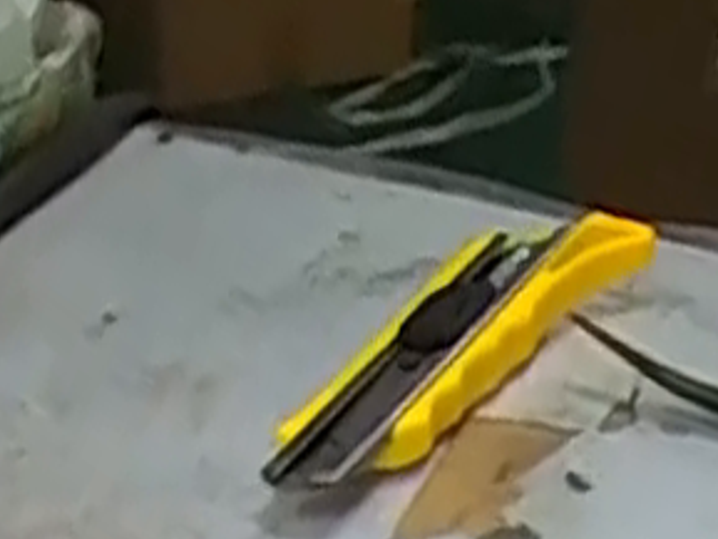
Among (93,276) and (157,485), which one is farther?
(93,276)

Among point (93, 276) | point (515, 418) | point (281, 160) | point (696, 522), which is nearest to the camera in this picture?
point (696, 522)

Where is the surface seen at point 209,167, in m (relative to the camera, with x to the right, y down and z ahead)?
(-0.050, -0.034, 0.609)

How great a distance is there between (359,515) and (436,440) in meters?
0.032

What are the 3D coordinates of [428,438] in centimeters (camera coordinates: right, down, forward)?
(1.6, 4.0, 43.2)

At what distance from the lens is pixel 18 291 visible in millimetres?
513

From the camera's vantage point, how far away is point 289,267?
536 mm

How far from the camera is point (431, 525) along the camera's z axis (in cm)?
42.0

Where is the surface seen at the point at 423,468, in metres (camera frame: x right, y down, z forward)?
(0.015, 0.047, 0.432)

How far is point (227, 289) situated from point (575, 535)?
0.488ft

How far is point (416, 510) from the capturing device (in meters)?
0.422

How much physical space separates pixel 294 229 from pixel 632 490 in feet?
0.554

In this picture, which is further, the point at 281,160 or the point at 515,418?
the point at 281,160

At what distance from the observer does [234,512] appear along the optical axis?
41.8 centimetres

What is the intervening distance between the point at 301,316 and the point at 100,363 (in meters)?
0.061

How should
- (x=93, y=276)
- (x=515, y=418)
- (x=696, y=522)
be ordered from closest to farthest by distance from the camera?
1. (x=696, y=522)
2. (x=515, y=418)
3. (x=93, y=276)

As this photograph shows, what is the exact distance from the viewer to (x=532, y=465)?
442mm

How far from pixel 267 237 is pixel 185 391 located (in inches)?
3.77

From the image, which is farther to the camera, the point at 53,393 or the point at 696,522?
the point at 53,393

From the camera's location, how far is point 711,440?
1.475 feet

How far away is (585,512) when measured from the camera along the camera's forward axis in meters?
0.422

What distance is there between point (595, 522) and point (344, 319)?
0.118 meters

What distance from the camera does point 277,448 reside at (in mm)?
429
